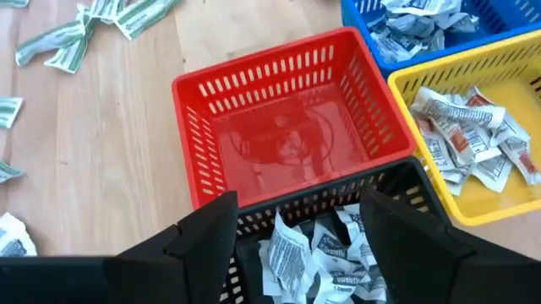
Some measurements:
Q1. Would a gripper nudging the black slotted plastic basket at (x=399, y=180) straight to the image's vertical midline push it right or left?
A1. Left.

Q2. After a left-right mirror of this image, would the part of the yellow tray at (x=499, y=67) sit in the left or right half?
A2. Left.

